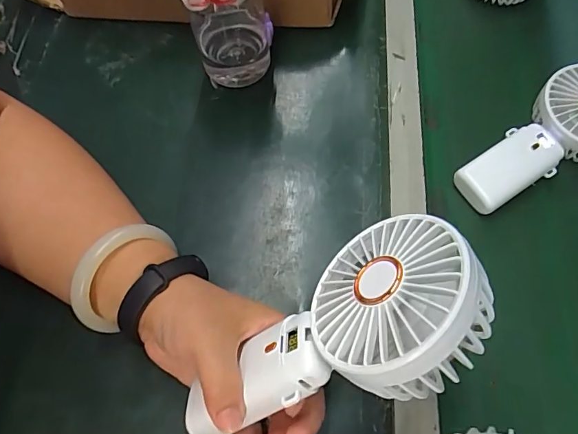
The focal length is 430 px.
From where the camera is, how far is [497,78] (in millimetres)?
606

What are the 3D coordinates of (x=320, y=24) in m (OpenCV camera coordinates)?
(0.032, -0.195, 0.425)

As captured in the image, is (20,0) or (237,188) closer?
(237,188)

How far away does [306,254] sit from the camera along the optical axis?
35.2cm

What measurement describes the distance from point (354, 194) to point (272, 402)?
0.601ft

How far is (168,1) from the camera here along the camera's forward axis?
39.6cm

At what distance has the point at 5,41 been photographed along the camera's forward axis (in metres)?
0.435

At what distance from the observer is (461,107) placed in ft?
2.161

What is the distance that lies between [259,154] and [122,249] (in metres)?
0.149

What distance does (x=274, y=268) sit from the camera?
0.350 metres

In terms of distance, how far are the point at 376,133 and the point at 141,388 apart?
27.7 cm

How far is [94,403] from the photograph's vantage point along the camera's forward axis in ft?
1.060

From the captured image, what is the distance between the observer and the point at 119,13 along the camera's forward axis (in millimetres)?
422

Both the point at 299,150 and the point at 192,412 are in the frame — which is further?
the point at 299,150

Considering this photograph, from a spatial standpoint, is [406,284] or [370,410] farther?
[370,410]

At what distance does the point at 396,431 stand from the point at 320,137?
0.238m

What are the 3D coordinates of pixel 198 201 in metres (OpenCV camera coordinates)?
(-0.076, -0.014, 0.378)

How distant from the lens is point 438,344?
0.178m

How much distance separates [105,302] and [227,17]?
0.271 metres

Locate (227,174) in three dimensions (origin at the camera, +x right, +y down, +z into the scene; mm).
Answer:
(-53, -38, 385)

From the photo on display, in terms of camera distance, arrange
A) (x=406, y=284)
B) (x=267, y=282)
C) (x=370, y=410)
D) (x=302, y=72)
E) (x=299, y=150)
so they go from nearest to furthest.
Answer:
(x=406, y=284), (x=370, y=410), (x=267, y=282), (x=299, y=150), (x=302, y=72)

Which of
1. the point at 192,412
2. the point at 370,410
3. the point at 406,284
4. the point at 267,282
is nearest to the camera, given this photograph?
the point at 406,284

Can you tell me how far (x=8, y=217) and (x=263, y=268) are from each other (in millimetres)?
175
